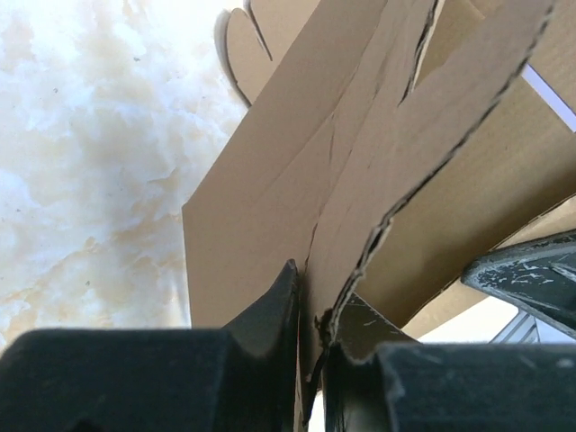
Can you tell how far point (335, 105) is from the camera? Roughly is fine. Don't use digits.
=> one hundred fifty-four millimetres
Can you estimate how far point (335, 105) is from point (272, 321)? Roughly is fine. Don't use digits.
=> ninety-eight millimetres
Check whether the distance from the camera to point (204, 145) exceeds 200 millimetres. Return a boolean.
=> true
